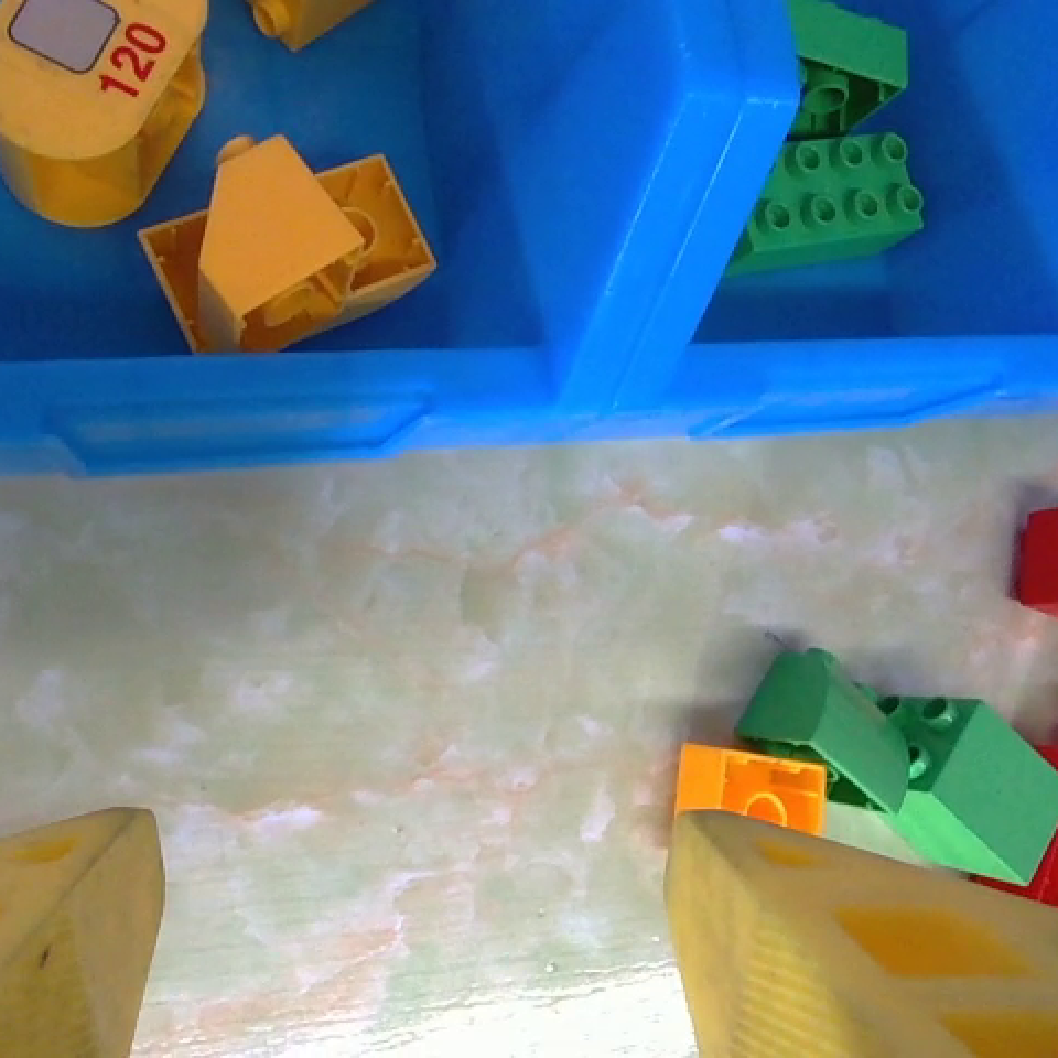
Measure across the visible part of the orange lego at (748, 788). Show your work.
True span ≈ 3.6 cm
Endpoints: (677, 778), (825, 799)
Span in the image = √((825 - 677)² + (799 - 778)²) = 149 px
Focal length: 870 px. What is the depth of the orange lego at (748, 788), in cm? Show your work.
Distance = focal length · true span / span in the image = 870 · 3.6 / 149 = 21.0 cm
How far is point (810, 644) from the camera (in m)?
0.255
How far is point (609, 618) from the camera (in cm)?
24.0
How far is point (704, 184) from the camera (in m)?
0.147
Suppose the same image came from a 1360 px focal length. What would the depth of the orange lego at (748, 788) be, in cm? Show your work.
Distance = focal length · true span / span in the image = 1360 · 3.6 / 149 = 32.9 cm
